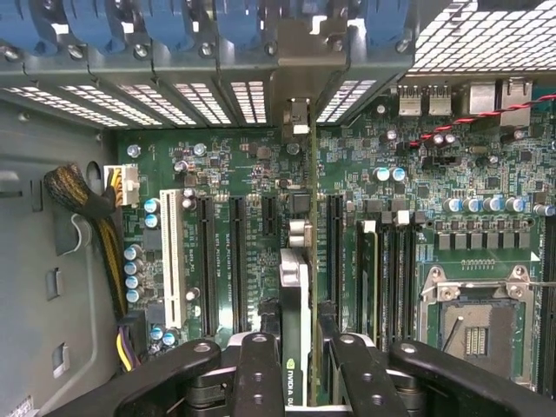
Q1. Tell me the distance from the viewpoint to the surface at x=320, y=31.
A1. The range from the camera to the surface at x=320, y=31 is 10.4 centimetres.

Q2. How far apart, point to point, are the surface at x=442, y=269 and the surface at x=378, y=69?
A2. The surface at x=378, y=69 lies at a distance from the surface at x=442, y=269 of about 16.0 centimetres.

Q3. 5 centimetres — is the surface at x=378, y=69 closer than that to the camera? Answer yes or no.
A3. No.

